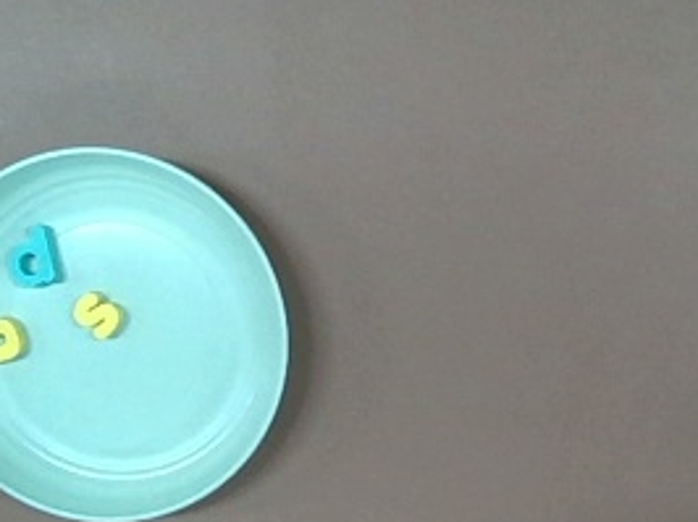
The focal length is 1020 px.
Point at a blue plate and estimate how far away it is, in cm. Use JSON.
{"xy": [122, 428], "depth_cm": 55.3}
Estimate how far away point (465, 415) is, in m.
0.55
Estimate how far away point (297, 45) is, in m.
0.53
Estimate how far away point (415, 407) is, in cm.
55.4
